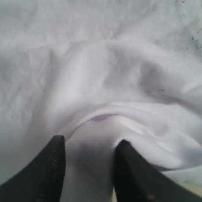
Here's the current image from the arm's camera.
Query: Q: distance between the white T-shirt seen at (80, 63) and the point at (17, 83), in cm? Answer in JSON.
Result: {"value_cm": 7.4}
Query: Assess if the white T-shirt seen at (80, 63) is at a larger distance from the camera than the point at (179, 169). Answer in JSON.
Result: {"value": true}
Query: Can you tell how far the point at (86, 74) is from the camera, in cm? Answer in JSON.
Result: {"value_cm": 21.4}
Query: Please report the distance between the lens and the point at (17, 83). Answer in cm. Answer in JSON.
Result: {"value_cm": 22.2}
